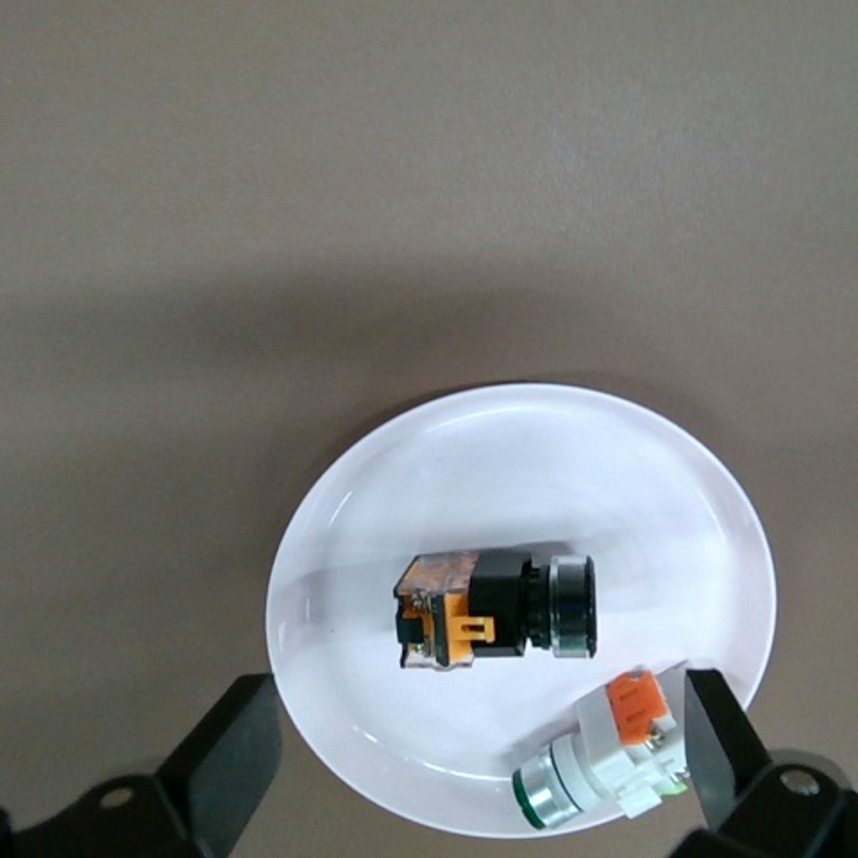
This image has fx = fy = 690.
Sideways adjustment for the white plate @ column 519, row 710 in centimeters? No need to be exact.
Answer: right by 1 centimetre
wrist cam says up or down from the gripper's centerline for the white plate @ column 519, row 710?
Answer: down
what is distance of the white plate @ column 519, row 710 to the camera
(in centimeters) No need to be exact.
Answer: 28 centimetres
